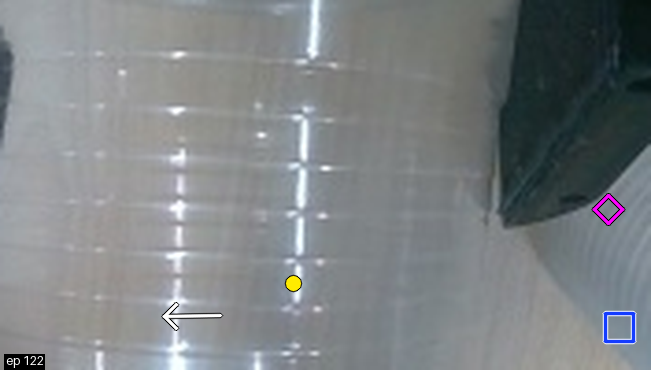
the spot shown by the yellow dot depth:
6.9 centimetres.
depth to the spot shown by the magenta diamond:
19.4 centimetres.
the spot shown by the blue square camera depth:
18.8 centimetres.
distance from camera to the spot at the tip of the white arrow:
6.9 centimetres.
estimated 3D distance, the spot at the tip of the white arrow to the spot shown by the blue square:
14.7 centimetres.
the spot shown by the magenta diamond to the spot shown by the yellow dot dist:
14.4 centimetres.
